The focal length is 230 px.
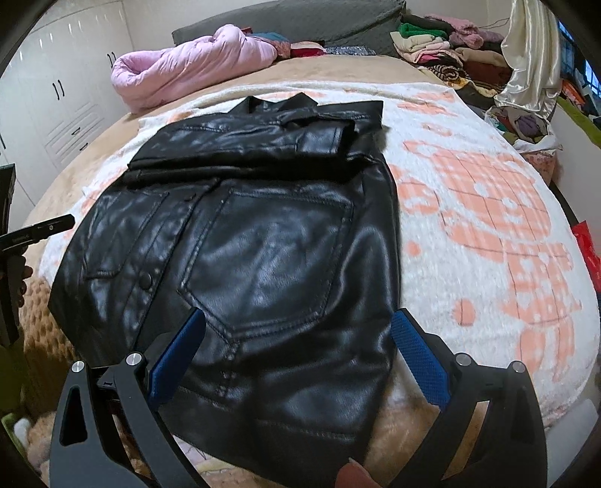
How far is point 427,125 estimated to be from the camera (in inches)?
13.39

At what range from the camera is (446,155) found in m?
0.271

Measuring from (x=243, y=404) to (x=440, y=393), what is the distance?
12.1 centimetres

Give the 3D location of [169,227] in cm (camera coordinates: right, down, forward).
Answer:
(-14.0, -2.2, 22.1)

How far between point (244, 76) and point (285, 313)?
1241 mm

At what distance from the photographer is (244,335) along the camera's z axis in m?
0.153

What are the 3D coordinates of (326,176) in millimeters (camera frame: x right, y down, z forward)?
(31, -79, 246)

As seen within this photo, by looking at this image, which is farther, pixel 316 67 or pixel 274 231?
pixel 316 67

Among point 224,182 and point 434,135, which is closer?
point 224,182

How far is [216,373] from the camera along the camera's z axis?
0.140m

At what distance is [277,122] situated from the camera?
29.9 cm

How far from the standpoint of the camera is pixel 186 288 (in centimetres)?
18.0

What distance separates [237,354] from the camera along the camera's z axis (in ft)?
0.478

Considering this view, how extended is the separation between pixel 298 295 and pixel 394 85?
73.4 cm

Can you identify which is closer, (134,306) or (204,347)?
(204,347)

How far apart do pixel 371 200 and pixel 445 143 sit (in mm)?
235

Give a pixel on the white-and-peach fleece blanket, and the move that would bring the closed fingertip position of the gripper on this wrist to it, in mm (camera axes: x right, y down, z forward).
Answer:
(469, 195), offset (206, -100, 89)

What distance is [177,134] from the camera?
1.125 ft
